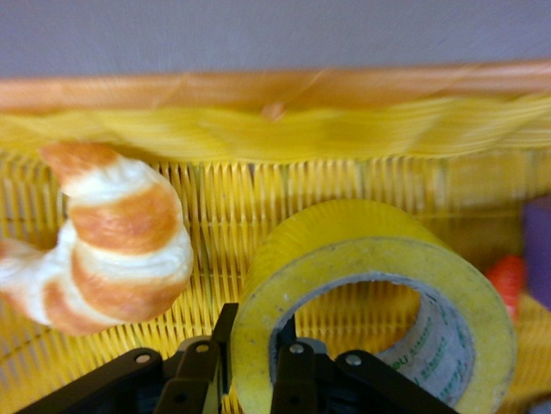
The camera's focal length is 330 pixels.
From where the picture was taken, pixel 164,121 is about 124 millimetres away.
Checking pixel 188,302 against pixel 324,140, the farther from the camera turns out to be pixel 188,302.
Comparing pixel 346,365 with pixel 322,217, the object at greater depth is pixel 322,217.
